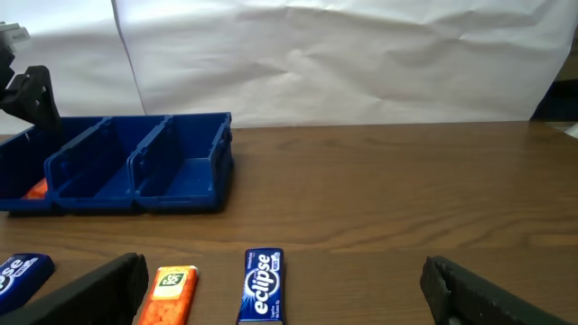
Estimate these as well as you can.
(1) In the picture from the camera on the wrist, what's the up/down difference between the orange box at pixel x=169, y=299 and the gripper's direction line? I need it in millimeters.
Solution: down by 152
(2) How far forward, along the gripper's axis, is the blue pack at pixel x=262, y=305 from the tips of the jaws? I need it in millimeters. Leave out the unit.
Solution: 86
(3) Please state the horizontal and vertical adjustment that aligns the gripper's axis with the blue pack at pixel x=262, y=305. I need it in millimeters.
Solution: left by 23; down by 144
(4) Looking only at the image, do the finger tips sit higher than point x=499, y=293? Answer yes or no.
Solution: Yes
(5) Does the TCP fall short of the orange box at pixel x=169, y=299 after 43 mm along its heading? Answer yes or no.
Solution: Yes
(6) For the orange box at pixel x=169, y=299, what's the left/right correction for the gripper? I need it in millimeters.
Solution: left by 105
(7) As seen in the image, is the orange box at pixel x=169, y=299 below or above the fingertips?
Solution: Below
